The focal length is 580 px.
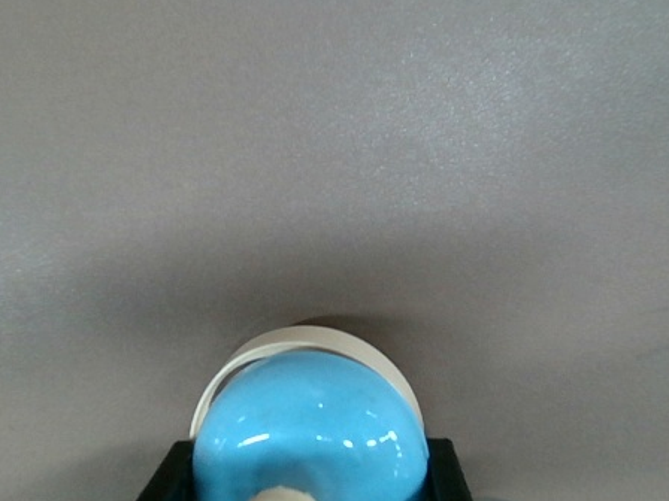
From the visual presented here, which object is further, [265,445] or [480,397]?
[480,397]

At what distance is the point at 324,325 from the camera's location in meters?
0.166

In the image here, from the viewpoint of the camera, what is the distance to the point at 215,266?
166 mm

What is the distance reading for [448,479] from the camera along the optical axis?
0.430 ft

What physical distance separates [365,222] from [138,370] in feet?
0.261

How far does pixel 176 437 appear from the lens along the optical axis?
0.564 ft

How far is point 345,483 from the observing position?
0.402 ft

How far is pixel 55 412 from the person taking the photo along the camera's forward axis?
174 millimetres

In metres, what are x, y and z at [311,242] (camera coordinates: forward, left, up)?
(0.164, 0.006, 0.002)

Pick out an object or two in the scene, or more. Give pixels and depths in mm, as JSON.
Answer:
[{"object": "blue bell", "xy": [308, 483], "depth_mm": 122}]

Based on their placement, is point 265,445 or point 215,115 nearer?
point 265,445

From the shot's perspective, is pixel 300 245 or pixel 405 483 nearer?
pixel 405 483

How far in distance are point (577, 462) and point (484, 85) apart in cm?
11.1

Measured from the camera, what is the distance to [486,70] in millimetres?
156

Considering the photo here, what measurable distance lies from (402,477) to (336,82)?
103 millimetres

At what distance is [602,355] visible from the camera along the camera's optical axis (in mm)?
160

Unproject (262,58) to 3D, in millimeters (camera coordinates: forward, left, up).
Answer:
(160, 20, 53)

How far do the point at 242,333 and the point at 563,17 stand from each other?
4.90 inches
